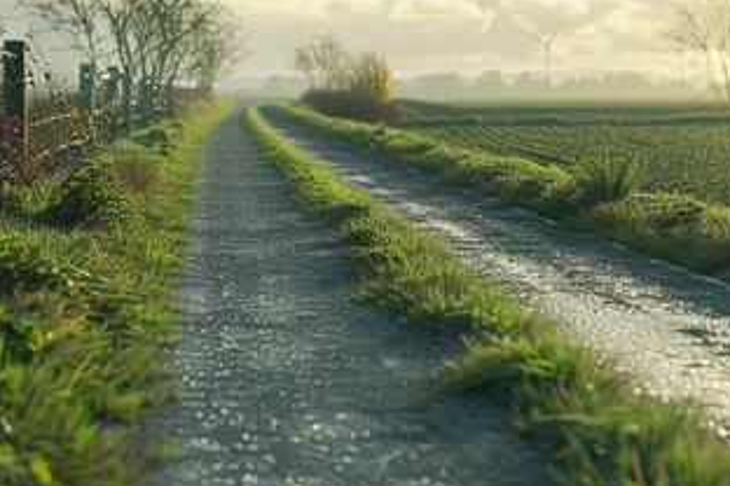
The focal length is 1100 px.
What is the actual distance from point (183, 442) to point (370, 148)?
27.7 meters

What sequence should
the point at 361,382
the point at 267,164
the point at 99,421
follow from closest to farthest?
the point at 99,421 → the point at 361,382 → the point at 267,164

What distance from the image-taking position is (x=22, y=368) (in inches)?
198

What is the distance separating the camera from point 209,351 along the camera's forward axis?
695cm

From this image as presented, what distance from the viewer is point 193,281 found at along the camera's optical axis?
9.55m

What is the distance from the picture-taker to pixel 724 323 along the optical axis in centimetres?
857

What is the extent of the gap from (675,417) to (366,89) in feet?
178

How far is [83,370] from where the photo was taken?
557 cm

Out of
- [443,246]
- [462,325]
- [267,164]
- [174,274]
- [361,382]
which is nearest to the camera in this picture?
[361,382]

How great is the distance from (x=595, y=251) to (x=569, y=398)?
721cm

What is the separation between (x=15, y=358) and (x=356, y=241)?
6.56 m

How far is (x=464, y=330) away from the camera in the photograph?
7.52 meters

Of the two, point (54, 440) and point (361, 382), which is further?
point (361, 382)

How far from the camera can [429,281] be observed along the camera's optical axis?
29.0 feet

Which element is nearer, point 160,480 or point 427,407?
point 160,480

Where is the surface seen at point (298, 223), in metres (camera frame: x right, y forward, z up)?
(-0.86, 14.08, 0.26)

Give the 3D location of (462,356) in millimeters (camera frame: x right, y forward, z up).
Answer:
(572, 6678, -672)

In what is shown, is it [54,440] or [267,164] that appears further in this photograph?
[267,164]

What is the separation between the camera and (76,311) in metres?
6.81

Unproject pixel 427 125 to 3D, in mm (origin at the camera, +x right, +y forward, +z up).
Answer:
(3142, 56522, 6052)

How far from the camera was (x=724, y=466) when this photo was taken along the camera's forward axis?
4.49 metres

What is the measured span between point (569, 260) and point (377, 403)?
6.15 meters

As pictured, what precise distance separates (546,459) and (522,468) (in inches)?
6.1
